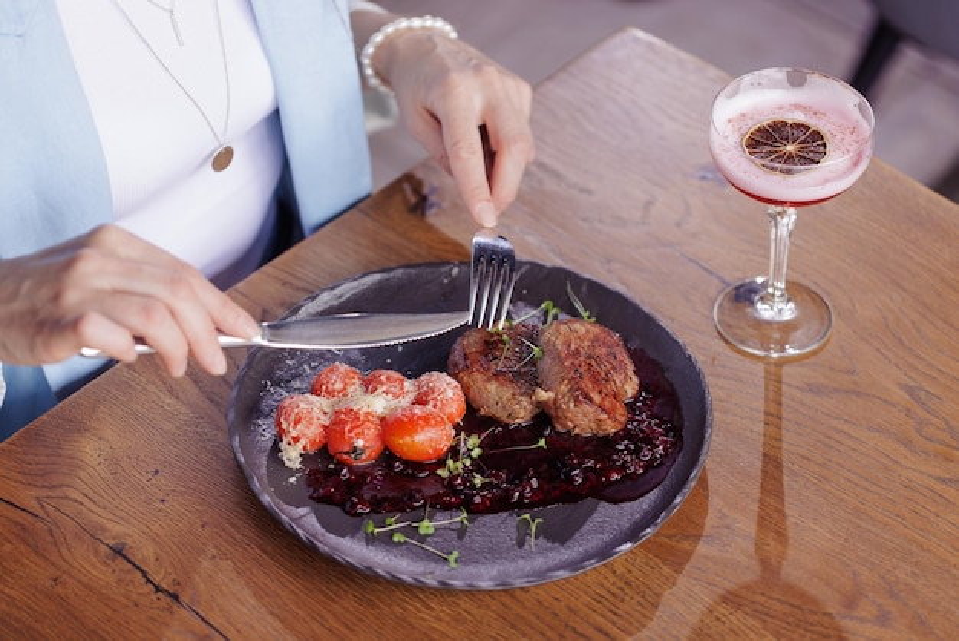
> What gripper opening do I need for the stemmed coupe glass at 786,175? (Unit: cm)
7.7 cm
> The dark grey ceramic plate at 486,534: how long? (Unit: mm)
258 mm
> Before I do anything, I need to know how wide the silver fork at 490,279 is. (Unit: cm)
2.7 cm
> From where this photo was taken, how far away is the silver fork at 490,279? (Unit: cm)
100.2 cm
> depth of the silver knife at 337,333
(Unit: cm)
94.4 cm
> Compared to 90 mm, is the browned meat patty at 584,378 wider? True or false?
False
